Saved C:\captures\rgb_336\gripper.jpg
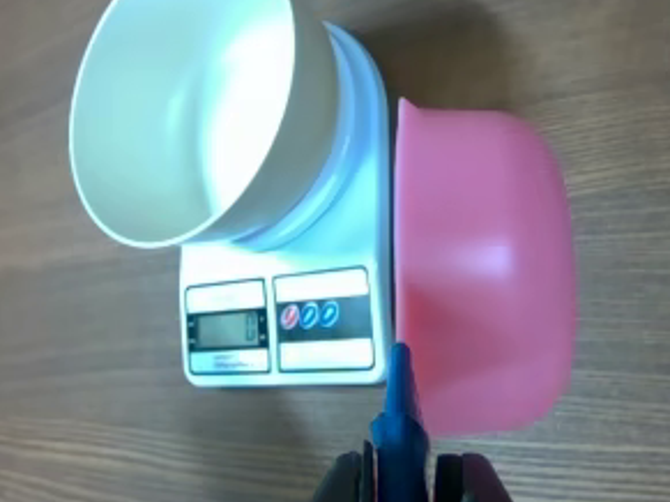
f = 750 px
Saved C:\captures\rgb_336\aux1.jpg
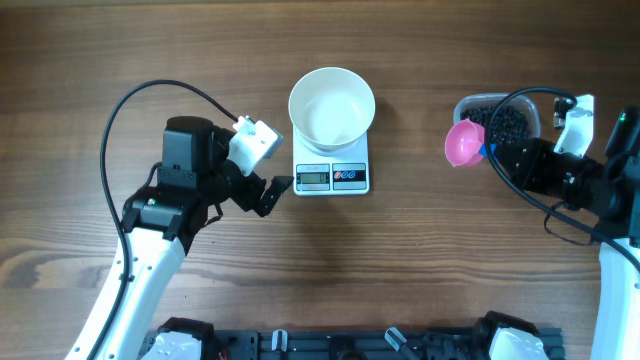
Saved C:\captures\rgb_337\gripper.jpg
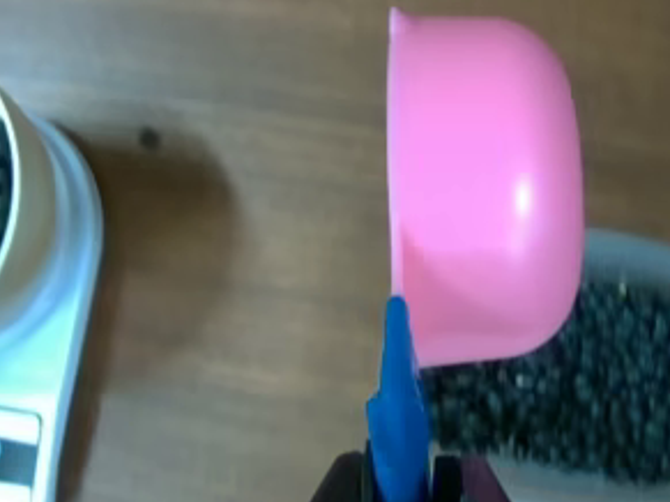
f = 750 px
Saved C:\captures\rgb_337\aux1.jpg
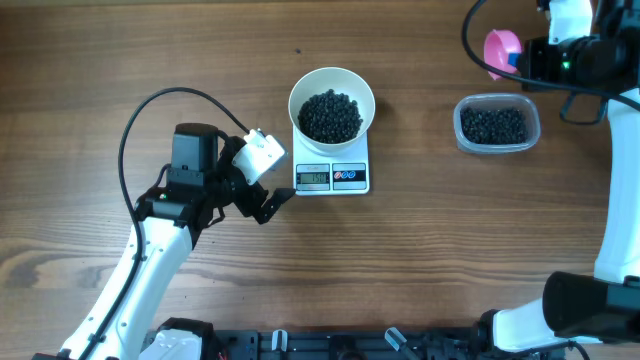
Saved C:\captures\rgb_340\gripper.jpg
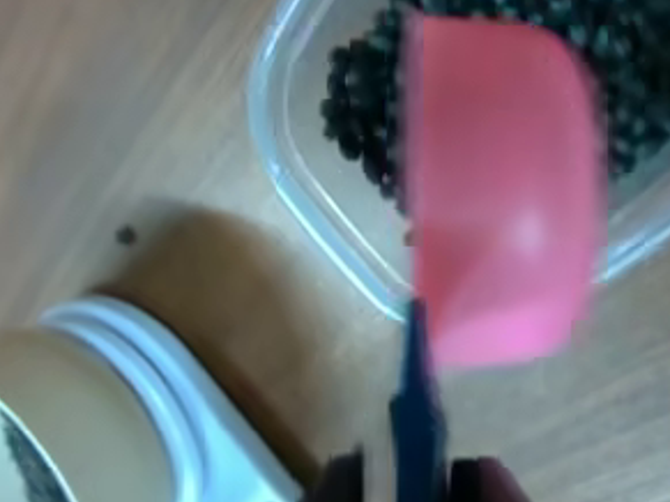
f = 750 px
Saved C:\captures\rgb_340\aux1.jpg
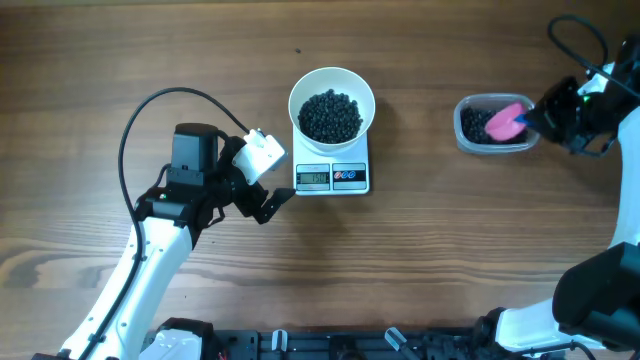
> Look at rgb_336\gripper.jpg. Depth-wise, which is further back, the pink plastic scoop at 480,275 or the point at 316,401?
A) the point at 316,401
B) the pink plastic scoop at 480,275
A)
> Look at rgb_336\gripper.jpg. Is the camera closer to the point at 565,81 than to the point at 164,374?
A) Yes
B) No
A)
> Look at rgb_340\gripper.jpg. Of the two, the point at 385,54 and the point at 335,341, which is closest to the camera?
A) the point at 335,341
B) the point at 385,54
B)
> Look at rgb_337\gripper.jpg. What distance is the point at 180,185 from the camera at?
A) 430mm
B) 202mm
A)
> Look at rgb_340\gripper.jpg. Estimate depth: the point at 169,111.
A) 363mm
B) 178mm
A)
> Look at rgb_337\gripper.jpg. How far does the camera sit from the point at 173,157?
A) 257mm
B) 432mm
B)
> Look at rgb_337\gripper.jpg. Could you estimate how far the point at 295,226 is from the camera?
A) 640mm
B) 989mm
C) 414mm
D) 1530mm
C)
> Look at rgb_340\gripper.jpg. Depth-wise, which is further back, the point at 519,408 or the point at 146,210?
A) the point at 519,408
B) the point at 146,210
B)
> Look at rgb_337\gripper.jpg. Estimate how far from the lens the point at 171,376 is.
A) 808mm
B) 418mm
B)
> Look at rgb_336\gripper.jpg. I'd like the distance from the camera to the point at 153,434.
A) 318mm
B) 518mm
B)
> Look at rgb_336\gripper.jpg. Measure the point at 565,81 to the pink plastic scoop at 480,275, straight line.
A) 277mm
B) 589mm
A)
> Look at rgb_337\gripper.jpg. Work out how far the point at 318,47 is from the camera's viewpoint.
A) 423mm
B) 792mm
A)
